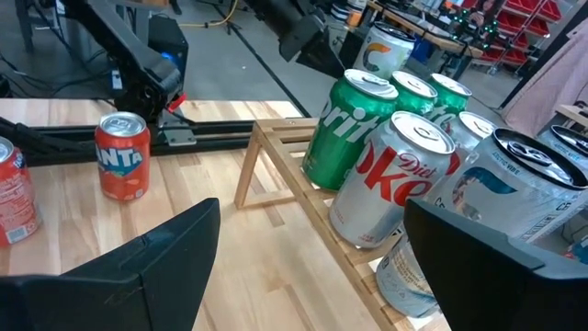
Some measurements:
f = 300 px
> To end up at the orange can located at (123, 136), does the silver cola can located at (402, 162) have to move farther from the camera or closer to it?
farther
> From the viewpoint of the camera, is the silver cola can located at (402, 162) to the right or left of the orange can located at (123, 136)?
right
